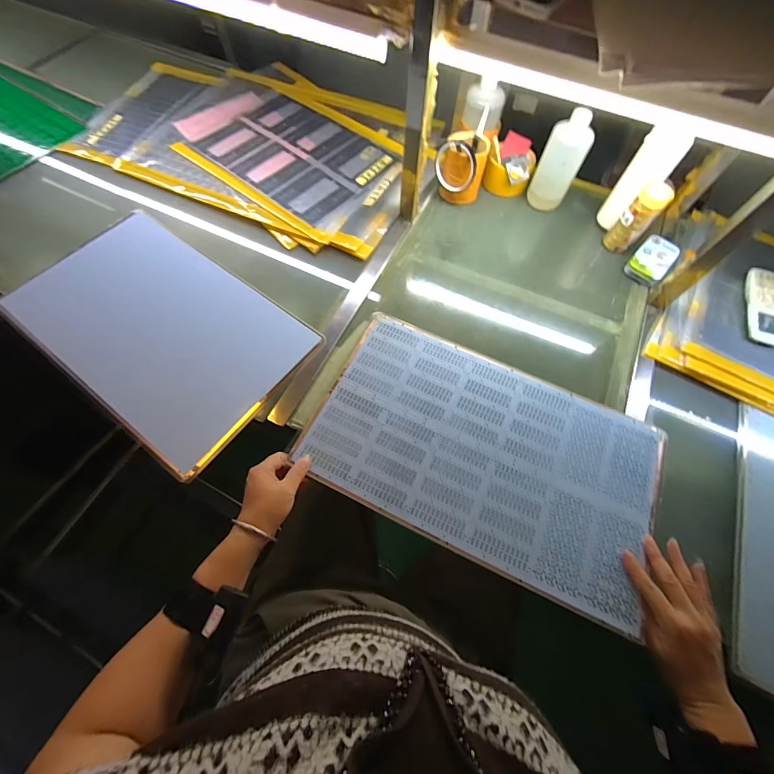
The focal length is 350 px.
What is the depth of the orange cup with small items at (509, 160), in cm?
72.1
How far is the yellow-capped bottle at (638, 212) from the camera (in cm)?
64.2
